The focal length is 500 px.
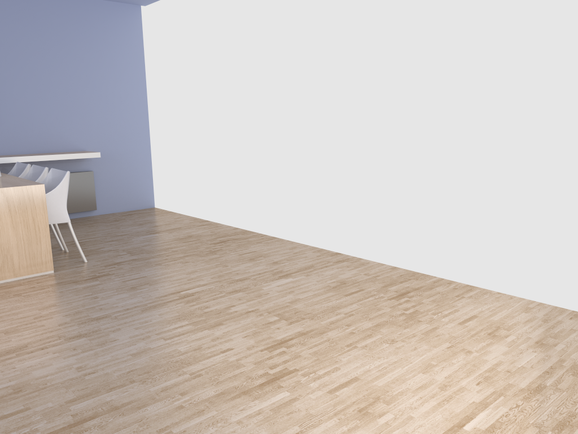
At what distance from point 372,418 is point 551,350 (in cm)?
115

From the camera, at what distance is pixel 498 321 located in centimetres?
291

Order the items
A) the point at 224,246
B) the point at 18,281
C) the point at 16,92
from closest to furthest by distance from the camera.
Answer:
the point at 18,281
the point at 224,246
the point at 16,92

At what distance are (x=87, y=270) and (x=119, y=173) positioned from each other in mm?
2891

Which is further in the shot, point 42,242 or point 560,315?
point 42,242

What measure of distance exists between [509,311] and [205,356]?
186 cm

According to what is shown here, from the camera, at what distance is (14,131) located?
5.81 meters

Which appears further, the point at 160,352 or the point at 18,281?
the point at 18,281

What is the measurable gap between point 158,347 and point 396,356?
1.24m

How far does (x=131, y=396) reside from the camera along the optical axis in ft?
7.16

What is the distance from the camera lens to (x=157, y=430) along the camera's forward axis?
194cm

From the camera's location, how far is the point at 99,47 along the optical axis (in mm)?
6314

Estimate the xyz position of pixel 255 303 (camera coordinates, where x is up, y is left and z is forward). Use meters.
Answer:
(-0.56, 0.22, 3.28)

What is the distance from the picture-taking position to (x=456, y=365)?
2.40m

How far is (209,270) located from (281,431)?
7.26 feet

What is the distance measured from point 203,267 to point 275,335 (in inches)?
59.5

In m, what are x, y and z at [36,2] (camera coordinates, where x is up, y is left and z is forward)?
(2.48, 2.91, 5.79)

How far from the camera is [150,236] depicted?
5.28 m

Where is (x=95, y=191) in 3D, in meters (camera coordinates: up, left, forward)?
(0.32, 2.49, 6.43)

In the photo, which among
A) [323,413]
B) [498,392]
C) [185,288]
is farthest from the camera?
[185,288]

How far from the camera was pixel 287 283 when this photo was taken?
367 centimetres

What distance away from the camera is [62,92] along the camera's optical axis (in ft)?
20.0
